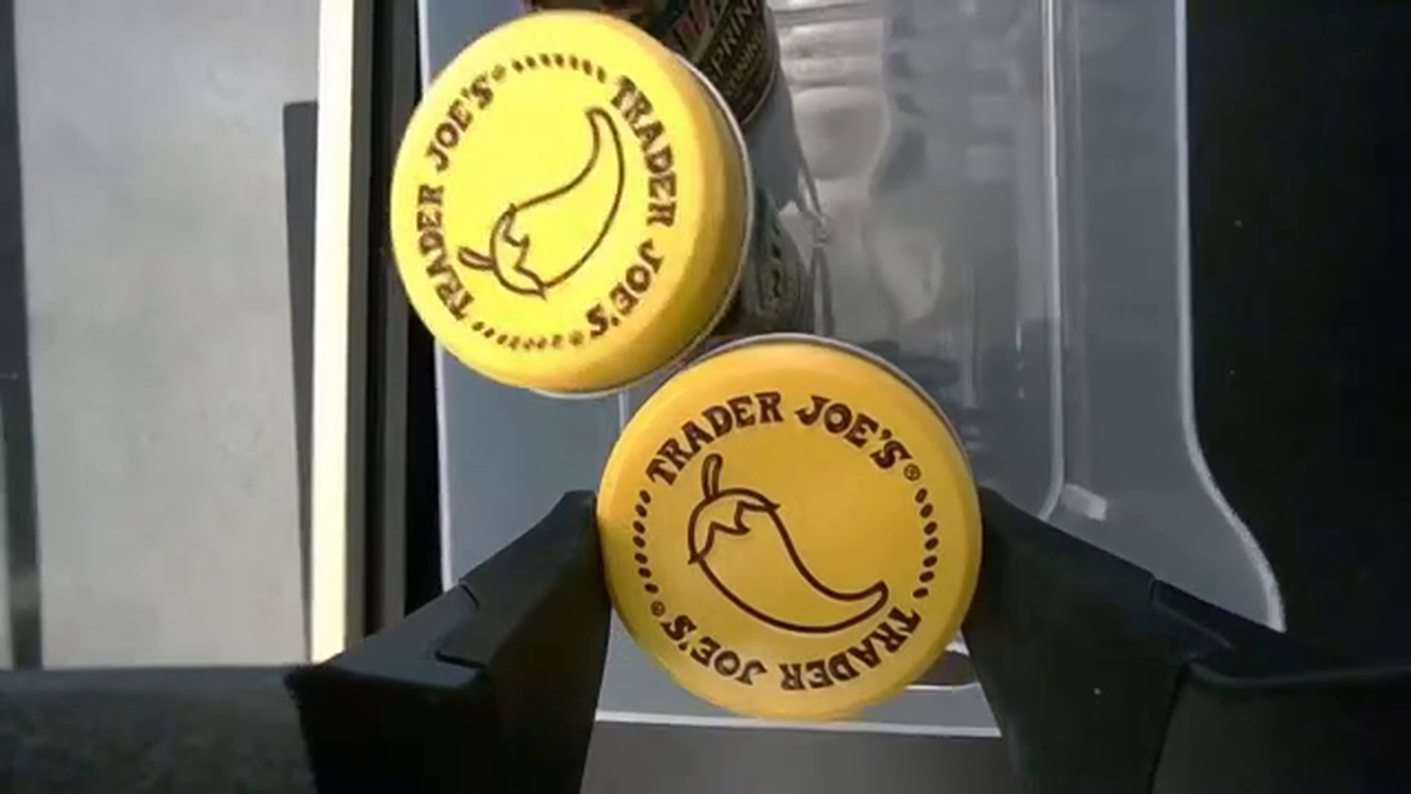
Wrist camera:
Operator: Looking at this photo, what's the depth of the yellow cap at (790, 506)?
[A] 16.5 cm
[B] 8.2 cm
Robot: B
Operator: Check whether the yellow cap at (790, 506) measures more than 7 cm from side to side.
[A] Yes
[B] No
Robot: B
